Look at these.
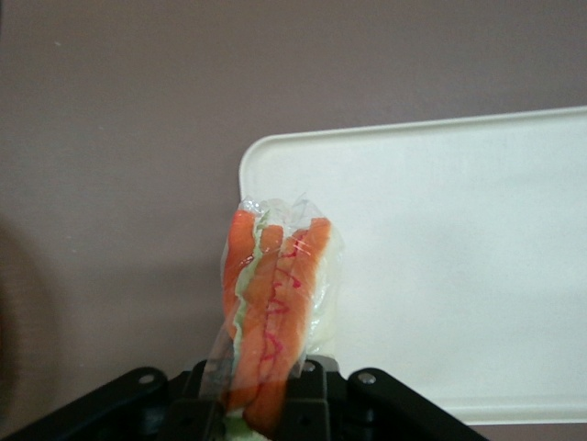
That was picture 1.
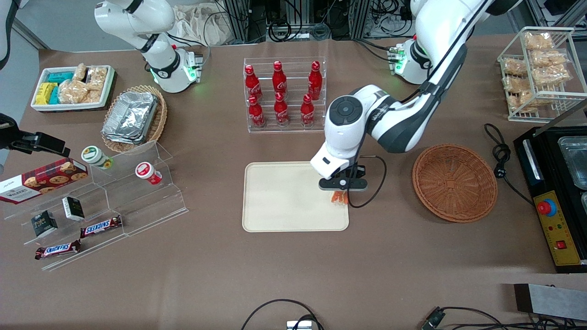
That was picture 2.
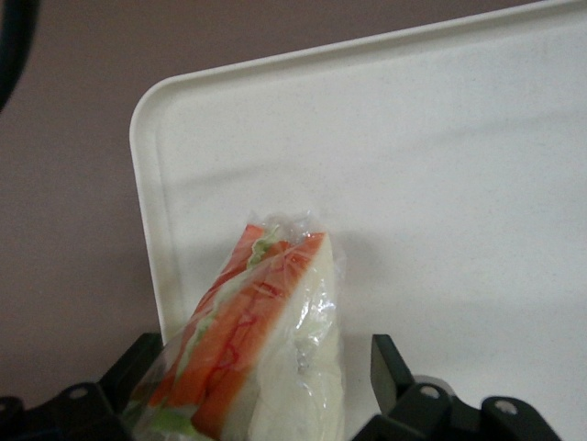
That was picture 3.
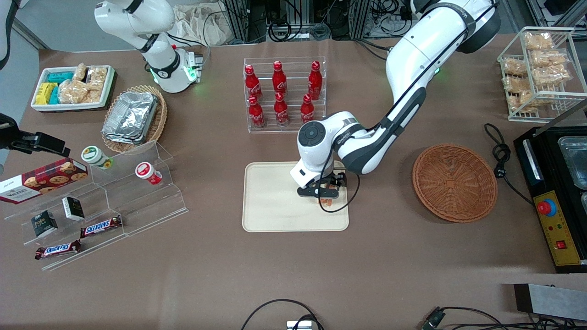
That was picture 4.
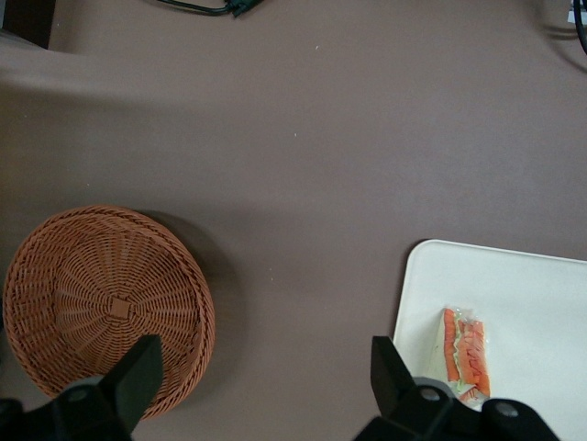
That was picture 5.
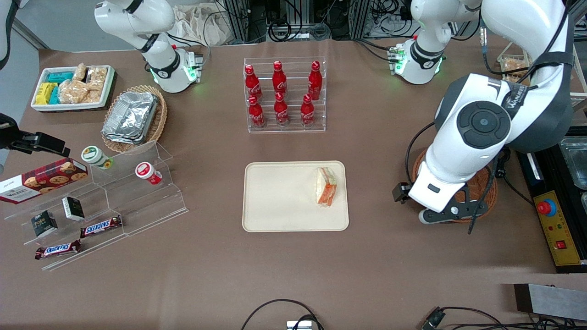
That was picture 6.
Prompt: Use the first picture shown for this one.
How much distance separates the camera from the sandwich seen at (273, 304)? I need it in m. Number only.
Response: 0.134

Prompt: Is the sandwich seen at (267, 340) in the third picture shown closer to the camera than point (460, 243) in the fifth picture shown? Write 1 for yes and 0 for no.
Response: 1

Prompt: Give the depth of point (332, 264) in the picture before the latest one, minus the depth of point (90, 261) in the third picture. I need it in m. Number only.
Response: 0.245

